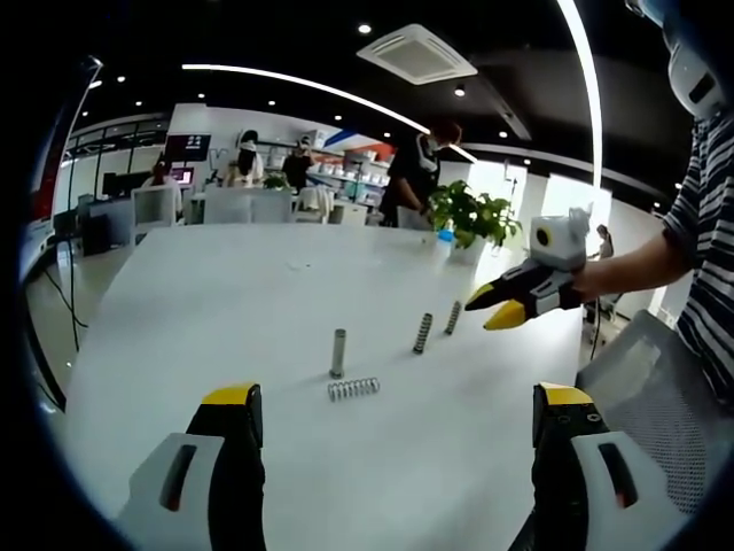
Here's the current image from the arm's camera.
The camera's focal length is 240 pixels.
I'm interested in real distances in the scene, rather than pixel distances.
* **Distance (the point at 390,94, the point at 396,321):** 414.7 cm
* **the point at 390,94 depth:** 310.7 cm
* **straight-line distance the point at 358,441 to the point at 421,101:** 436.7 cm
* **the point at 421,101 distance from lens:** 317.2 cm
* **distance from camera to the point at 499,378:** 29.2 cm
